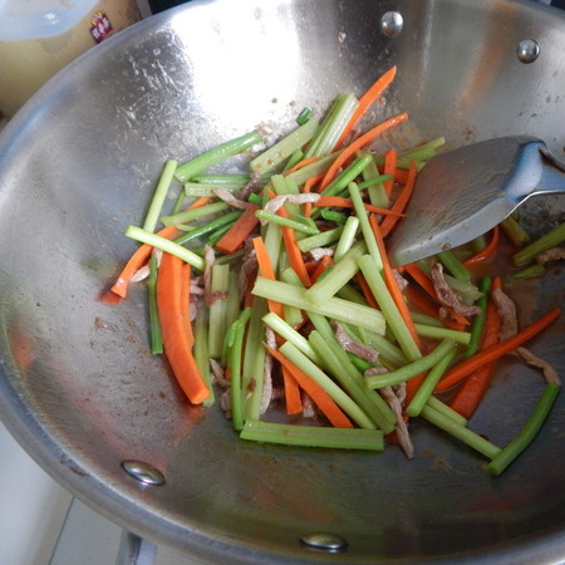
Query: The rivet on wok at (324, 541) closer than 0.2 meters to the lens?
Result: Nope
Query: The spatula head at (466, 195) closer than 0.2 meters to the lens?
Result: Nope
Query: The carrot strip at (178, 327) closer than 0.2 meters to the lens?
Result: Nope
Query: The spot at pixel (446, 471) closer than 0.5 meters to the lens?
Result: Yep
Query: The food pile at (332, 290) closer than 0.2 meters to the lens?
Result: Nope
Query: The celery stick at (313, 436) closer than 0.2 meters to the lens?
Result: Nope
